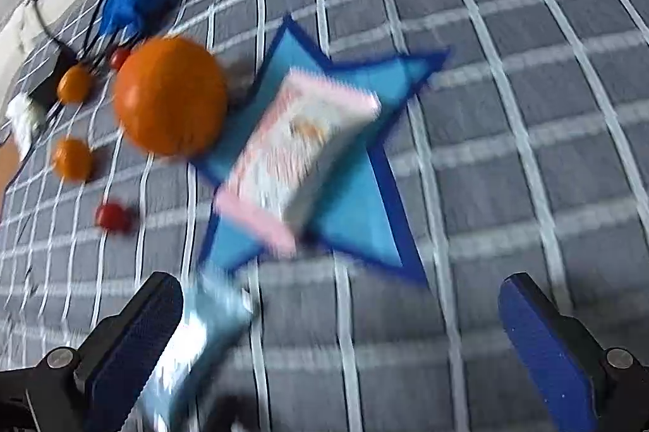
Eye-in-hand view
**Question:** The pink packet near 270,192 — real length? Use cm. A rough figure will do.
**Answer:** Estimated 8 centimeters.

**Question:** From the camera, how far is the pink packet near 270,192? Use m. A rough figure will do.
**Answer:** I'd estimate 0.17 meters.

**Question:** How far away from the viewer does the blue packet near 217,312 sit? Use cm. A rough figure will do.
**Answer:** I'd say 16 centimeters.

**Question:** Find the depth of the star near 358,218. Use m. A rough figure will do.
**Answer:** I'd estimate 0.16 meters.

